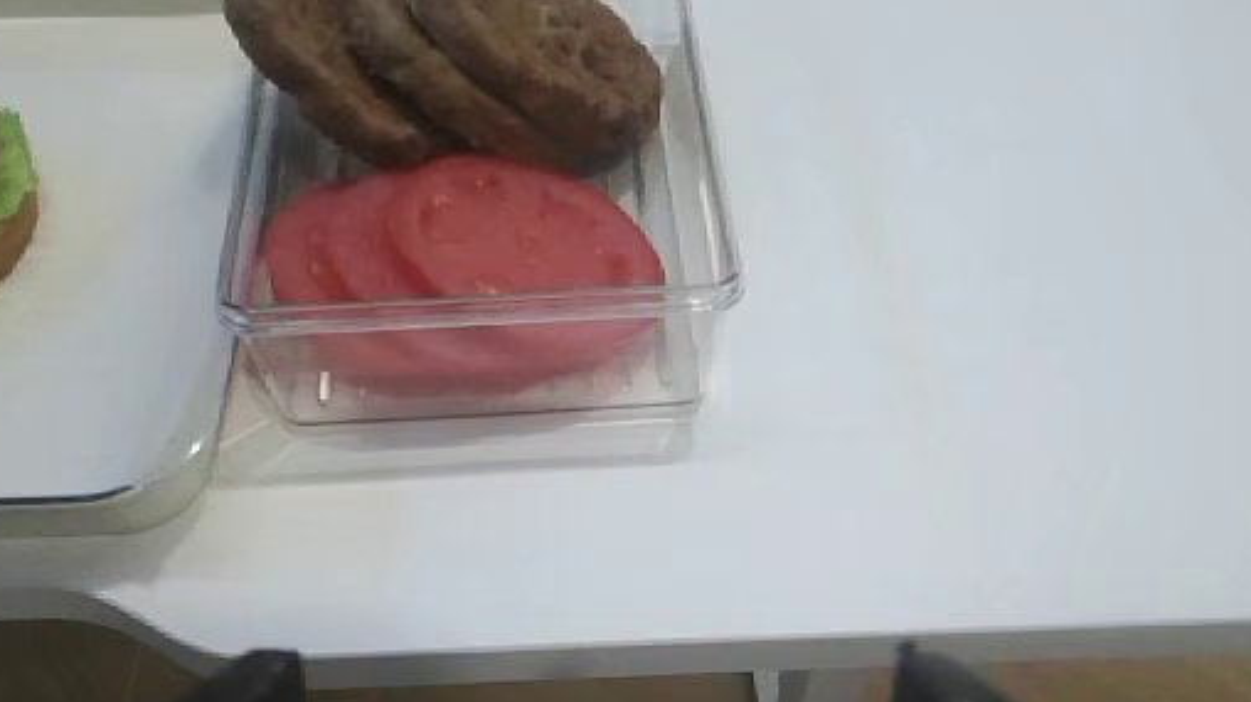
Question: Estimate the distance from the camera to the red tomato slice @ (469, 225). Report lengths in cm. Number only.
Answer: 34.6

